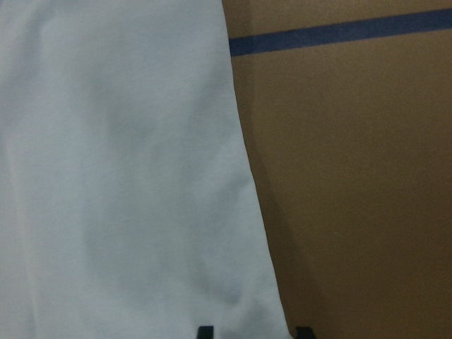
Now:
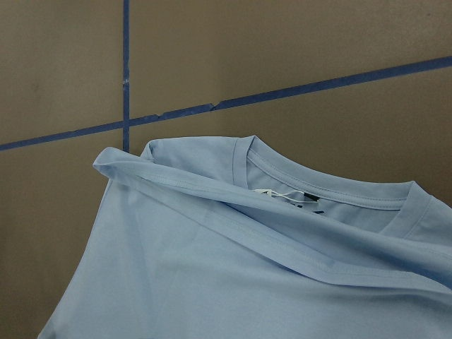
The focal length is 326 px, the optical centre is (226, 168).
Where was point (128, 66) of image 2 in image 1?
out of view
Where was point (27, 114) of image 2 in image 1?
out of view
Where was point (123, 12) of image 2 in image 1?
out of view
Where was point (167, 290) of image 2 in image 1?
out of view
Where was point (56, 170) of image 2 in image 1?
out of view
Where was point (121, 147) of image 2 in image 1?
out of view
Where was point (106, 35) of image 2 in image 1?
out of view
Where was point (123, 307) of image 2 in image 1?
out of view
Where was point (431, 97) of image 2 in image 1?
out of view
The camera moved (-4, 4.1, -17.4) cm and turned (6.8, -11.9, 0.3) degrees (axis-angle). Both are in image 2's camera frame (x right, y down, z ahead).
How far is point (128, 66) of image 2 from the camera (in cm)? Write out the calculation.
Same point in image 1: out of view, so can't triangulate
Estimated depth: about 44.8 cm
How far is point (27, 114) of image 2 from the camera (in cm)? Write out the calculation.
Same point in image 1: out of view, so can't triangulate
Estimated depth: about 51.2 cm
